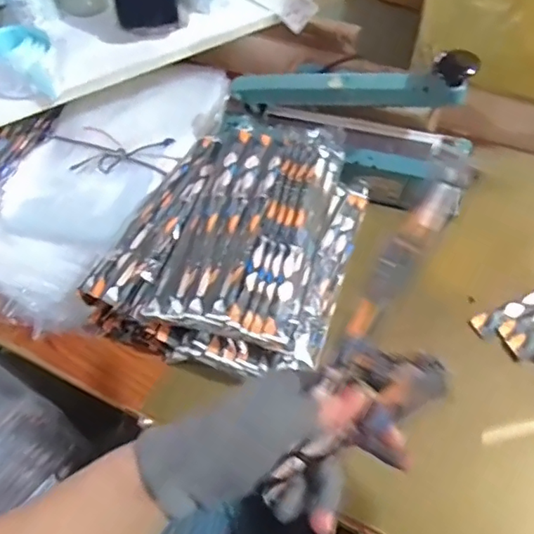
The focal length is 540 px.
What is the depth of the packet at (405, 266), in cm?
29.8
